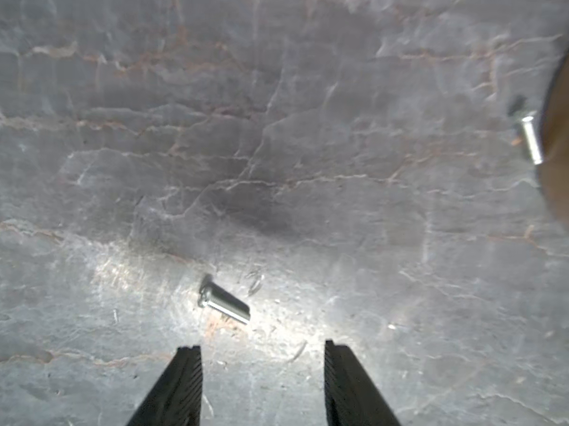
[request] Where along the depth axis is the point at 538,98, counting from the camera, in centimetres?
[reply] Roughly 12.9cm.
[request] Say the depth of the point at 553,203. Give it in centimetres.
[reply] I'd estimate 14.1cm.
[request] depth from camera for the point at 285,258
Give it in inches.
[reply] Close to 5.1in.
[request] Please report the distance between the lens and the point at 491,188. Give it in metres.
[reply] About 0.136m.
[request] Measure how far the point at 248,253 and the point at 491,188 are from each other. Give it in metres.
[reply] ~0.102m
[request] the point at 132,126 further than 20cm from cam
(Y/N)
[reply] N
